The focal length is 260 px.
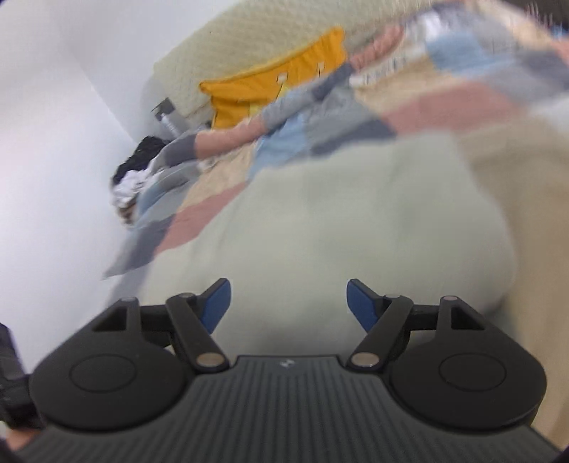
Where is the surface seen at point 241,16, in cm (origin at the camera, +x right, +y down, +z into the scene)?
(-22.1, -92.8, 91.5)

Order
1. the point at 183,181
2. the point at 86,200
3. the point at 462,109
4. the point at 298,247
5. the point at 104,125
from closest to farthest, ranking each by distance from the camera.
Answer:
1. the point at 298,247
2. the point at 462,109
3. the point at 183,181
4. the point at 86,200
5. the point at 104,125

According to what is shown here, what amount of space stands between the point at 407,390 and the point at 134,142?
1.876 m

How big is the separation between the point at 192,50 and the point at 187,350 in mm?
1389

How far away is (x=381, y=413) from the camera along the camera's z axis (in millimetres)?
38

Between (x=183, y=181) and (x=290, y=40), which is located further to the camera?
(x=290, y=40)

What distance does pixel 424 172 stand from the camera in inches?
8.73

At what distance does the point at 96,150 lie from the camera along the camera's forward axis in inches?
47.44

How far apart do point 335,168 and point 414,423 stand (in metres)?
0.263

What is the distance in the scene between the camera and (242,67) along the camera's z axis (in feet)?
3.503

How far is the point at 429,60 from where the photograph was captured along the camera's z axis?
1.775 ft

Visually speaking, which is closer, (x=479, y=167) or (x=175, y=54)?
(x=479, y=167)

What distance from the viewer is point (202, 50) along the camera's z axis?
103.3 centimetres

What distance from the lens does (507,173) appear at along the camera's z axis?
231mm

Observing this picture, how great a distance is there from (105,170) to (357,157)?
151.4cm

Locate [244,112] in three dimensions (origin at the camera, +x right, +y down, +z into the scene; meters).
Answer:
(-0.180, -0.428, 0.972)

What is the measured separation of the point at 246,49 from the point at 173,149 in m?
0.595

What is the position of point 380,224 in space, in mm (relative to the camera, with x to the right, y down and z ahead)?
(77, 3, 213)

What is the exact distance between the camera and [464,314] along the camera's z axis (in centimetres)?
7.1

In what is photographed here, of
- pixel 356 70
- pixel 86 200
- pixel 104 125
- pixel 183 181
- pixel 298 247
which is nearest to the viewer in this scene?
pixel 298 247

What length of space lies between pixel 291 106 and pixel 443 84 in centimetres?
44.8

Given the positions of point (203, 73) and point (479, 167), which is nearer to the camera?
point (479, 167)

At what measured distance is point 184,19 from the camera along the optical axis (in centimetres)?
99.3
